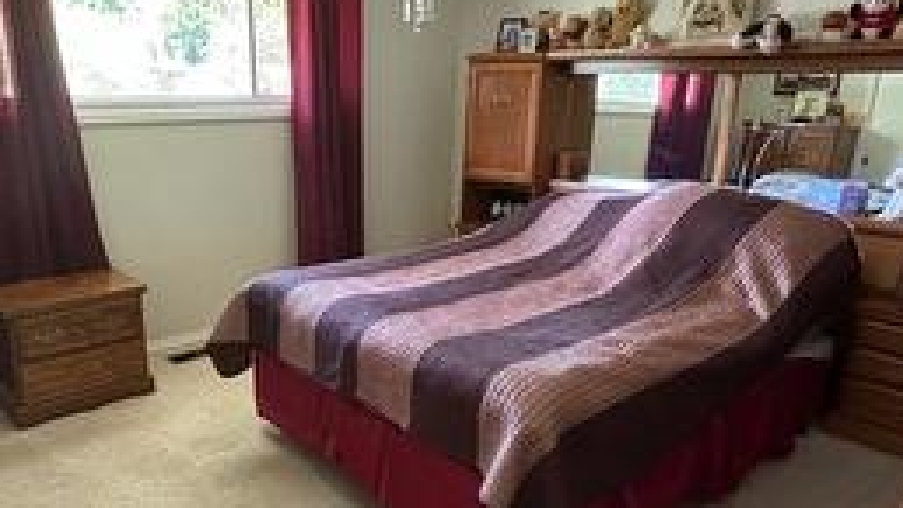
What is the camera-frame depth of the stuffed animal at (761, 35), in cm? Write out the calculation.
Opposite edges: (732, 47), (792, 24)
Real span across the line of sight ≈ 26.1 cm
Span in pixels = √((792 - 732)² + (47 - 24)²) = 64 px
Focal length ≈ 710 px
Distance from the camera = focal length × real span / span in pixels = 710 × 26.1 / 64 = 289.5 cm
